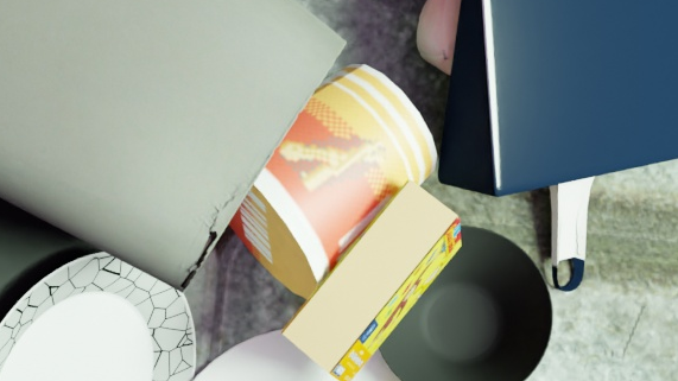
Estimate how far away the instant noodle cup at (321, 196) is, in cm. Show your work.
Endpoints: (409, 98), (254, 257)
True size ~ 14.9 cm
Size in the image = sqrt((409 - 254)**2 + (257 - 98)**2) = 222 px
Focal length ~ 1090 px
Depth = focal length * true size / size in the image = 1090 * 14.9 / 222 = 73.2 cm
